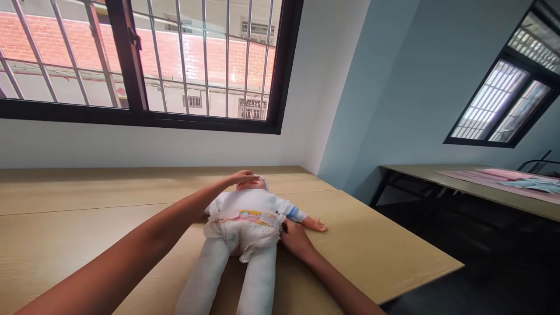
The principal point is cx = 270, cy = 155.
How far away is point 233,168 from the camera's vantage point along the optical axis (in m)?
0.951

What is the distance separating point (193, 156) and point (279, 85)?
74.2 cm

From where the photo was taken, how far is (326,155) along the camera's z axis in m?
0.832

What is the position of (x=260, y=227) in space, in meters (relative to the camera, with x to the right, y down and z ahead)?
(-0.020, 0.198, 0.299)

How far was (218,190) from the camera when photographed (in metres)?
0.332

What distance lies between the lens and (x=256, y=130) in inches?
34.67

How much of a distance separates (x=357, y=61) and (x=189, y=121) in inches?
36.23

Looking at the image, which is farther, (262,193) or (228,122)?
(228,122)

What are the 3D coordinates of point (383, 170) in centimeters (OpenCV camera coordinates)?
(104.7, 17.7, 132.7)

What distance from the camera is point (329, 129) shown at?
0.776 metres

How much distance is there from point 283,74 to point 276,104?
7.88 inches

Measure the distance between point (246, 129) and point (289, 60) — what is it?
52.1 centimetres

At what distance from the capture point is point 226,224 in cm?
29.1

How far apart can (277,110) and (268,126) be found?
13.1 cm

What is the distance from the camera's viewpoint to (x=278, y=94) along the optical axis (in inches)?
32.14

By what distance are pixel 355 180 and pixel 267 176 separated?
0.704 metres

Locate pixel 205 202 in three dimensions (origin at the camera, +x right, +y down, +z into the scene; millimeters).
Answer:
(-133, 127, 297)

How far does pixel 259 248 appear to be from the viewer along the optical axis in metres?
0.269

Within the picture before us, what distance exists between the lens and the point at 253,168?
37.61 inches
